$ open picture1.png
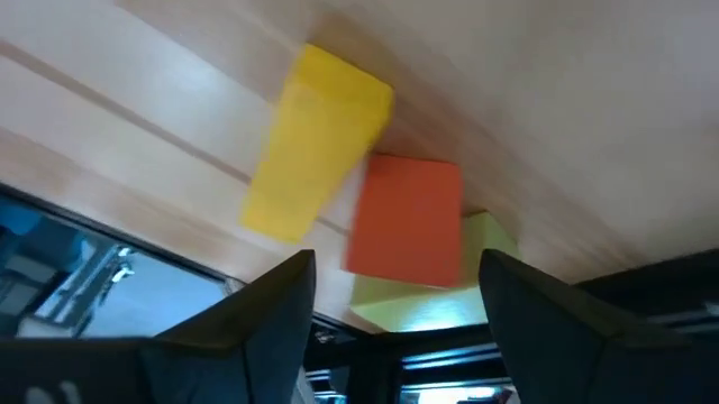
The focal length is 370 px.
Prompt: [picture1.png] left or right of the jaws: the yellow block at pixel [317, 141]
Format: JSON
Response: {"result": "left"}

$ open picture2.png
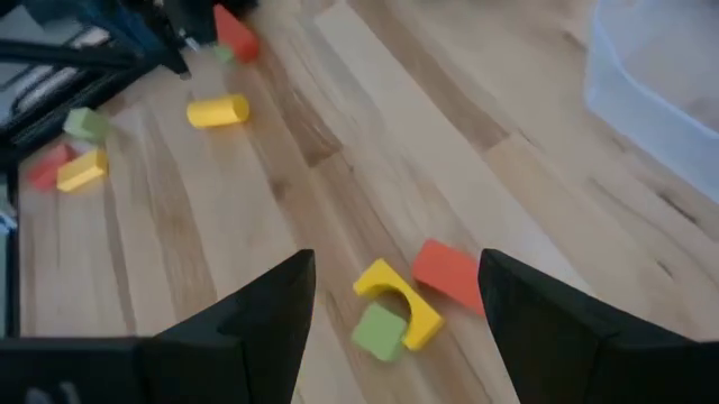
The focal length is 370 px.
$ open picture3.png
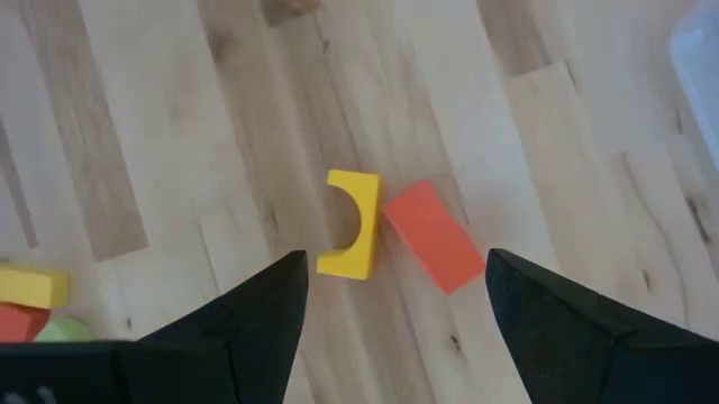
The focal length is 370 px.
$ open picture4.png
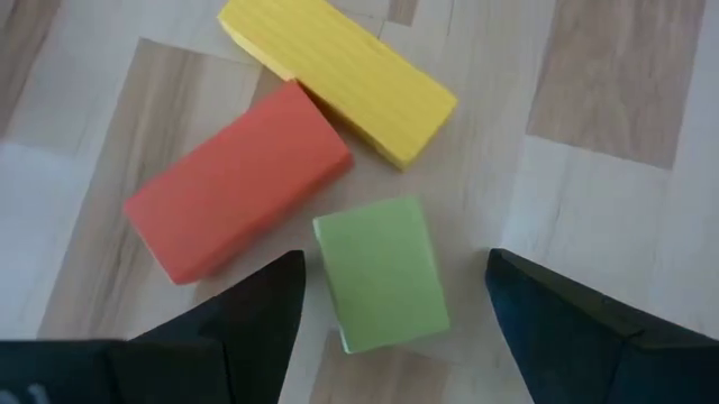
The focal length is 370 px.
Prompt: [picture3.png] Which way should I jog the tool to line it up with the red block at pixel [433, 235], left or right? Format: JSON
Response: {"result": "right"}

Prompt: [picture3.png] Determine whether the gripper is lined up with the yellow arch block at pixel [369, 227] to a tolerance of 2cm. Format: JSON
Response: {"result": false}

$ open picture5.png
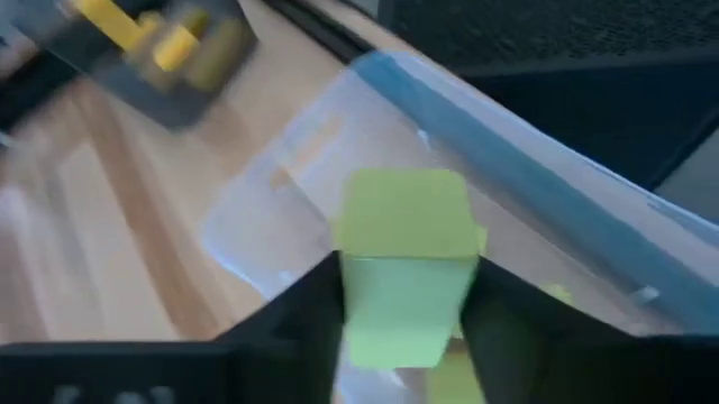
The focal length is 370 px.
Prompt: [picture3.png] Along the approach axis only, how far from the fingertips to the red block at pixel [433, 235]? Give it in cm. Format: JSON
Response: {"result_cm": 8.8}

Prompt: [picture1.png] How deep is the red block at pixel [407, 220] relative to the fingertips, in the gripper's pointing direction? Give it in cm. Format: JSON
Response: {"result_cm": 0.6}

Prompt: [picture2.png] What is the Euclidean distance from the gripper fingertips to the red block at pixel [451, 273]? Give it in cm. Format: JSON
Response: {"result_cm": 15.2}

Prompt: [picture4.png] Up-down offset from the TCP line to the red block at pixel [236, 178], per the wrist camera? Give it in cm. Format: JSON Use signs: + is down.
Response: {"down_cm": -2.7}

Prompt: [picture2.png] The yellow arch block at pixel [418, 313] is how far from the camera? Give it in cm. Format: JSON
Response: {"result_cm": 24.6}

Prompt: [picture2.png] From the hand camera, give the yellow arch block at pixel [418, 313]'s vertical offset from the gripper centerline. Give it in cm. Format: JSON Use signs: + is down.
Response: {"down_cm": 9.9}

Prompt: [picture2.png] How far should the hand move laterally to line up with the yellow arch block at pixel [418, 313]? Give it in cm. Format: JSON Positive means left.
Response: {"left_cm": -2.7}

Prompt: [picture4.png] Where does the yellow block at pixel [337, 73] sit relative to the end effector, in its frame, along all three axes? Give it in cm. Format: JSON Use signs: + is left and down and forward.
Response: {"left_cm": 1.8, "down_cm": -5.4, "forward_cm": 1.5}

